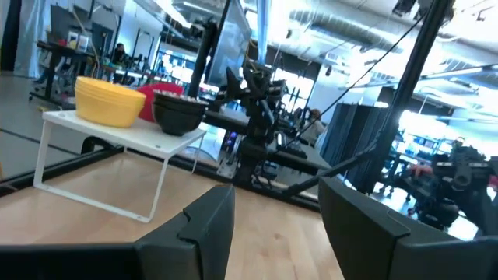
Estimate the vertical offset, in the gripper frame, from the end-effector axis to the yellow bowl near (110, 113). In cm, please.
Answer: You'd move 4.6 cm down.
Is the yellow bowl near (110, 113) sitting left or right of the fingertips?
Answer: Left!
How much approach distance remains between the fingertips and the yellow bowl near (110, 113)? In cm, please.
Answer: Close to 32.8 cm.
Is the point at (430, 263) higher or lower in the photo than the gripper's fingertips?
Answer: The point at (430, 263) is lower in the photo.
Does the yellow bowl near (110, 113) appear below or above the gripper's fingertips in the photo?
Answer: In the photo, the yellow bowl near (110, 113) is above the gripper's fingertips.
